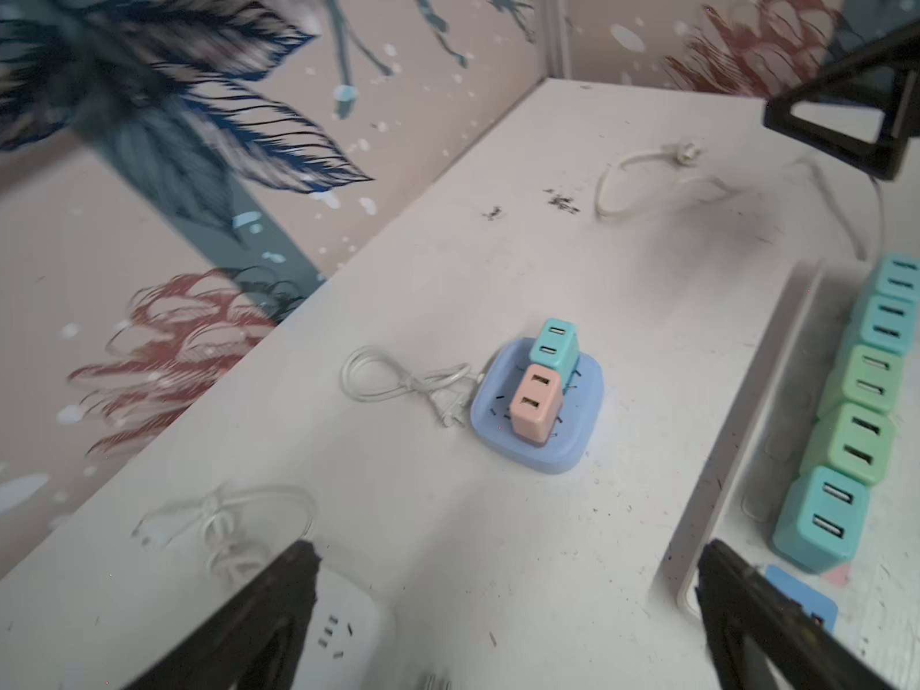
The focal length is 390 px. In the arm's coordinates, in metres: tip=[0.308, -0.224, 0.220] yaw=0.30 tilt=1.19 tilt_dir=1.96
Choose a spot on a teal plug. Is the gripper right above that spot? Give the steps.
Teal plug: pixel (554, 344)
Going straight down, the gripper lands at: (573, 641)
Gap right in the picture ≈ 0.014 m (measured in the arm's xy plane; from this camera angle, the point appears left of the landing spot)
Gap up in the picture ≈ 0.163 m
Picture right, in the arm's axes = (cos(yaw), sin(yaw)) = (cos(0.30), sin(0.30)) = (0.955, 0.296)
Picture up, in the arm's axes = (-sin(yaw), cos(yaw)) = (-0.296, 0.955)
Move = gap right × picture right + gap up × picture up = 0.014 × (0.955, 0.296) + 0.163 × (-0.296, 0.955) = (-0.035, 0.160) m
Target = tip + move = (0.308, -0.224) + (-0.035, 0.160) = (0.273, -0.064) m
Distance to move = √((-0.035)² + 0.160²) = 0.164 m
Lined up (within 0.02 m)? 0.164 ≥ 0.02, so no
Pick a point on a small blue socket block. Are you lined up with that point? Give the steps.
Small blue socket block: pixel (551, 455)
Going straight down, the gripper lands at: (573, 641)
Gap right in the picture ≈ 0.000 m
Gap up in the picture ≈ 0.104 m
Picture right, in the arm's axes = (cos(yaw), sin(yaw)) = (cos(0.30), sin(0.30)) = (0.955, 0.296)
Picture up, in the arm's axes = (-sin(yaw), cos(yaw)) = (-0.296, 0.955)
Move = gap right × picture right + gap up × picture up = 0.000 × (0.955, 0.296) + 0.104 × (-0.296, 0.955) = (-0.031, 0.099) m
Target = tip + move = (0.308, -0.224) + (-0.031, 0.099) = (0.277, -0.125) m
Distance to move = √((-0.031)² + 0.099²) = 0.104 m
Lined up (within 0.02 m)? 0.104 ≥ 0.02, so no
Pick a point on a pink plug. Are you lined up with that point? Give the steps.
Pink plug: pixel (536, 403)
Going straight down, the gripper lands at: (573, 641)
Gap right in the picture ≈ -0.004 m
Gap up in the picture ≈ 0.119 m
Picture right, in the arm's axes = (cos(yaw), sin(yaw)) = (cos(0.30), sin(0.30)) = (0.955, 0.296)
Picture up, in the arm's axes = (-sin(yaw), cos(yaw)) = (-0.296, 0.955)
Move = gap right × picture right + gap up × picture up = -0.004 × (0.955, 0.296) + 0.119 × (-0.296, 0.955) = (-0.039, 0.112) m
Target = tip + move = (0.308, -0.224) + (-0.039, 0.112) = (0.269, -0.112) m
Distance to move = √((-0.039)² + 0.112²) = 0.119 m
Lined up (within 0.02 m)? 0.119 ≥ 0.02, so no
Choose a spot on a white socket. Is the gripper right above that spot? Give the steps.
White socket: pixel (343, 621)
Going straight down, the gripper lands at: (573, 641)
Gap right in the picture ≈ -0.149 m
Gap up in the picture ≈ 0.012 m
Picture right, in the arm's axes = (cos(yaw), sin(yaw)) = (cos(0.30), sin(0.30)) = (0.955, 0.296)
Picture up, in the arm's axes = (-sin(yaw), cos(yaw)) = (-0.296, 0.955)
Move = gap right × picture right + gap up × picture up = -0.149 × (0.955, 0.296) + 0.012 × (-0.296, 0.955) = (-0.146, -0.033) m
Target = tip + move = (0.308, -0.224) + (-0.146, -0.033) = (0.162, -0.257) m
Distance to move = √((-0.146)² + (-0.033)²) = 0.150 m
Lined up (within 0.02 m)? 0.150 ≥ 0.02, so no
